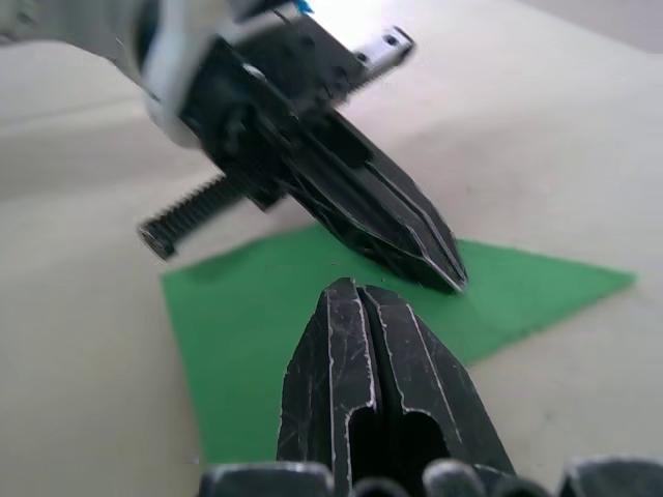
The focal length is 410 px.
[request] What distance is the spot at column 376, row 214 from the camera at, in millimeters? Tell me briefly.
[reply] Approximately 129 millimeters.
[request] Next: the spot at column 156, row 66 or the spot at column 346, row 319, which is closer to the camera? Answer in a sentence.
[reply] The spot at column 346, row 319 is closer.
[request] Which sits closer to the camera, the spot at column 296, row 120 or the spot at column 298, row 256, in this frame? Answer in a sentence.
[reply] Pretty sure it's the spot at column 296, row 120.
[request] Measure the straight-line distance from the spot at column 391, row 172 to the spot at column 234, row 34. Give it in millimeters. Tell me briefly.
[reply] Just about 65 millimeters.
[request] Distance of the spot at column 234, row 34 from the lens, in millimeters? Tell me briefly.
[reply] Maybe 122 millimeters.
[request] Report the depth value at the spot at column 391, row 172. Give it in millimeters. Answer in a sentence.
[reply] That's 138 millimeters.
